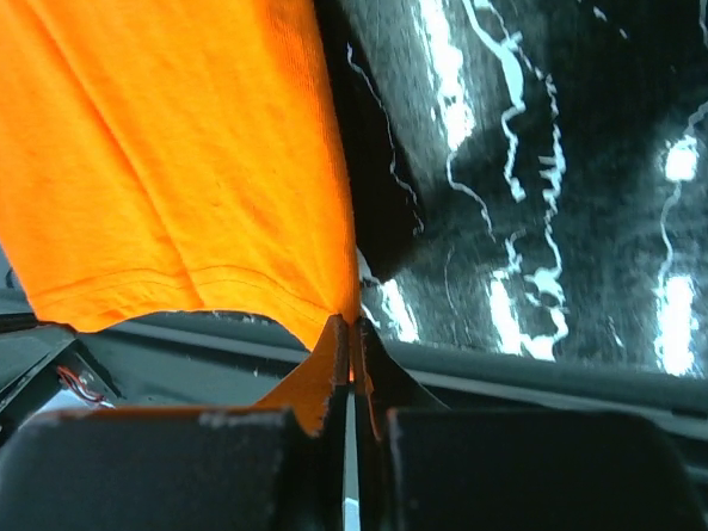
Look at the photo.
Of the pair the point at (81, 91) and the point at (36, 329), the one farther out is the point at (36, 329).
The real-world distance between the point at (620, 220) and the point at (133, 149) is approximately 16.6 cm.
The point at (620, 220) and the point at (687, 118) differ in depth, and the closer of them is the point at (687, 118).
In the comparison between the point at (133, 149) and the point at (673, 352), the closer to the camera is the point at (673, 352).
